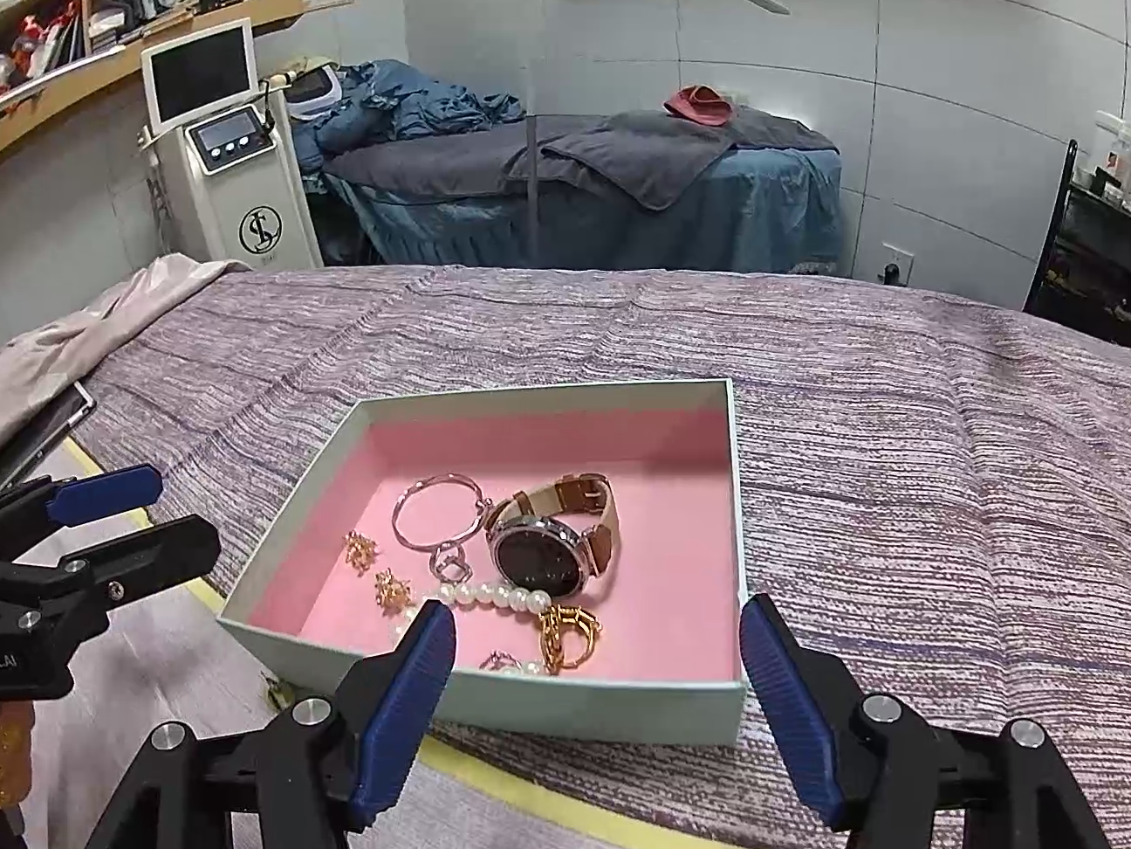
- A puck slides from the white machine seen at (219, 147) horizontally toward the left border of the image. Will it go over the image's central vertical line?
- no
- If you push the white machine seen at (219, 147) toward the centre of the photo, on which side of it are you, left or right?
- left
